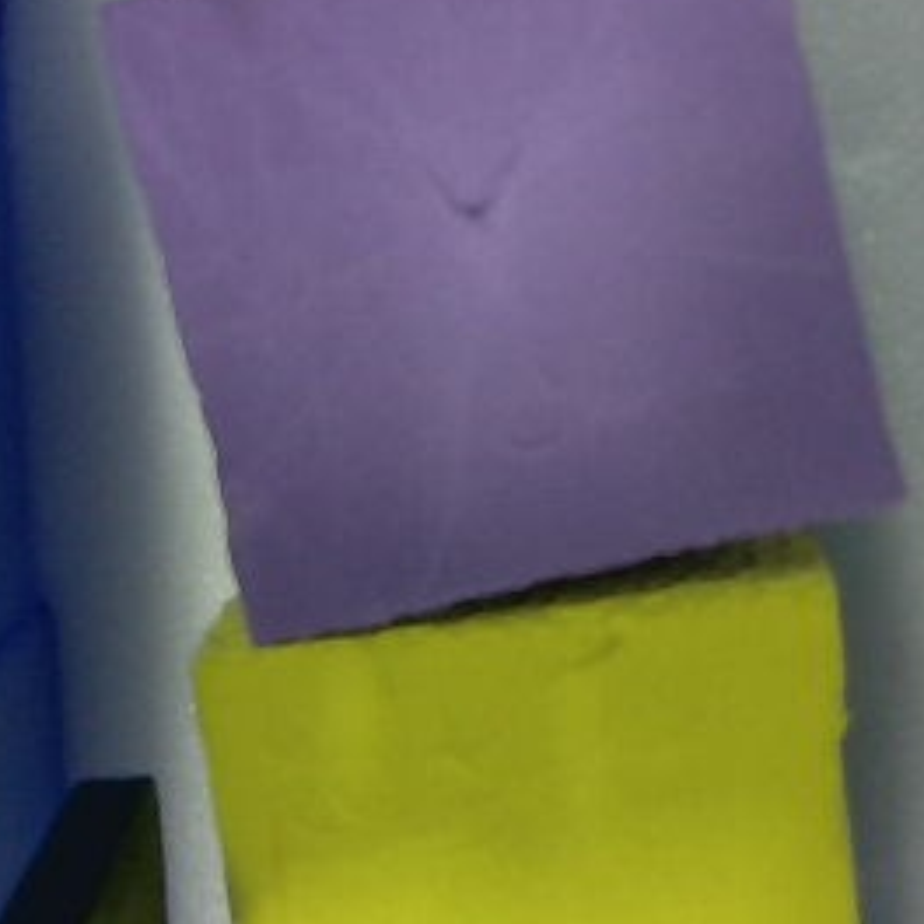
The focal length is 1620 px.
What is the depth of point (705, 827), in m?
0.144
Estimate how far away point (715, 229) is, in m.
0.138
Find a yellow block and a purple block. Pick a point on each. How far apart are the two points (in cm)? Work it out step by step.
Yellow block: pixel (547, 820), depth ≈ 14.5 cm
Purple block: pixel (495, 264), depth ≈ 14.0 cm
Gap across the image ≈ 5.0 cm
Depth gap = 14.5 - 14.0 = 0.5 cm
Distance = √(gap across the image² + depth gap²) = √(5.0² + 0.5²) = 5.0 cm
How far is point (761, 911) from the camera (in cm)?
14.5
